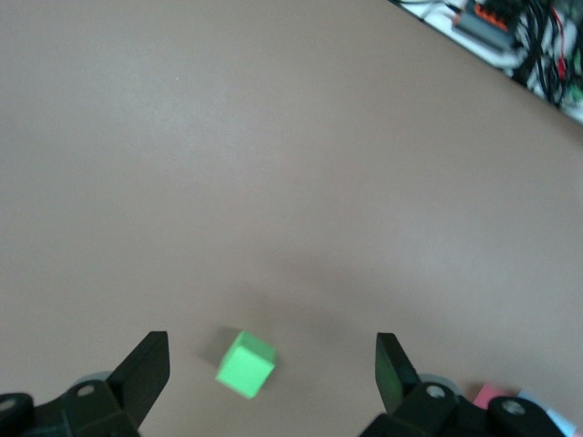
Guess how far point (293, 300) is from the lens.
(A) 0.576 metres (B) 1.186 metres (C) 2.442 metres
A
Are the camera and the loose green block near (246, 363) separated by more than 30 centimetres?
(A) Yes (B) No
A
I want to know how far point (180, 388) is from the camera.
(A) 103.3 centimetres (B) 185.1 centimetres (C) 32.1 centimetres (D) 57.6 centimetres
D
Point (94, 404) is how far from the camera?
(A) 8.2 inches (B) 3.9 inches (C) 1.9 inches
B
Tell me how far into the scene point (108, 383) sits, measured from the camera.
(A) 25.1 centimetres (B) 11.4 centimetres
B
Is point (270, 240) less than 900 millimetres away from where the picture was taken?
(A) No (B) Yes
B
